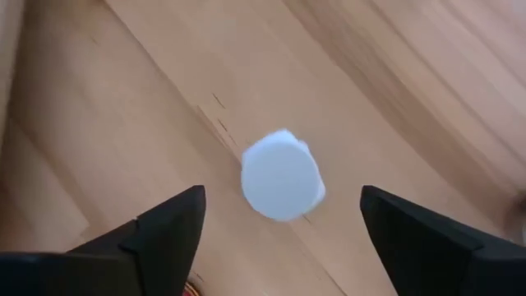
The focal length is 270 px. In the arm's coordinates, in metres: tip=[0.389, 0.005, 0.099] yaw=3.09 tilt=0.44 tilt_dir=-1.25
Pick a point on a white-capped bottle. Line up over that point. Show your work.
White-capped bottle: pixel (282, 176)
Going straight down, the gripper lands at: (291, 188)
Error right in the image ≈ -0.005 m
Error up in the image ≈ 0.007 m
Image right, in the arm's axes = (cos(yaw), sin(yaw)) = (cos(3.09), sin(3.09)) = (-0.999, 0.052)
Image up, in the arm's axes = (-sin(yaw), cos(yaw)) = (-0.052, -0.999)
Move = error right * image right + error up * image up = -0.005 * (-0.999, 0.052) + 0.007 * (-0.052, -0.999) = (0.005, -0.007) m
Target = tip + move = (0.389, 0.005) + (0.005, -0.007) = (0.394, -0.002) m
Length of the move = sqrt(0.005^2 + (-0.007)^2) = 0.009 m
Lined up already (within 0.02 m)? 0.009 < 0.02, so yes
